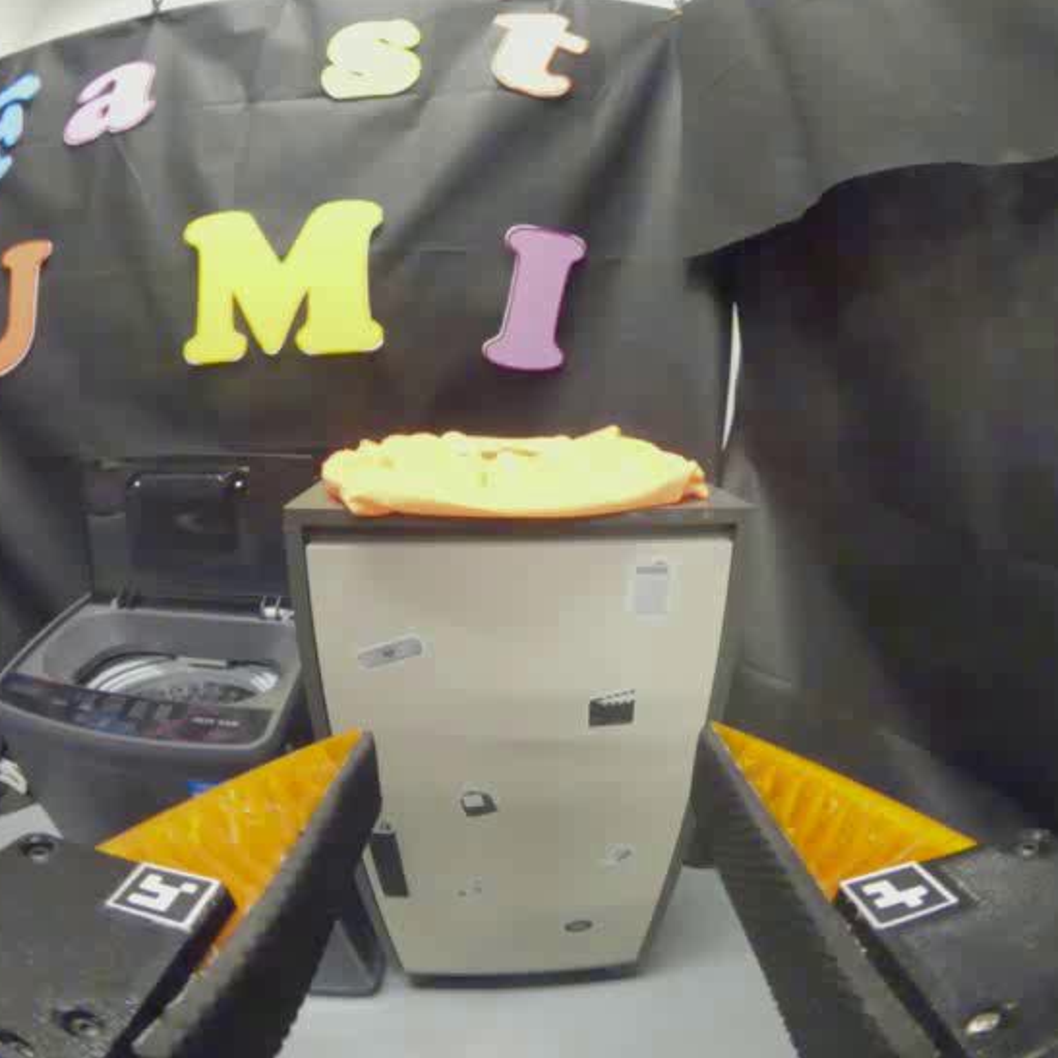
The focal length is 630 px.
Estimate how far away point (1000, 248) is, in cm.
46.6
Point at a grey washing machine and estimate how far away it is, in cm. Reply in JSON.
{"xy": [151, 718], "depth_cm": 50.0}
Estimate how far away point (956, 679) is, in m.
0.590
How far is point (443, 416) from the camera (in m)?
1.080
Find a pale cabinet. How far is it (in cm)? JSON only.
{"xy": [521, 741], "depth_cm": 50.9}
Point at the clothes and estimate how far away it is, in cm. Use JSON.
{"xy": [511, 472], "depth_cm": 54.4}
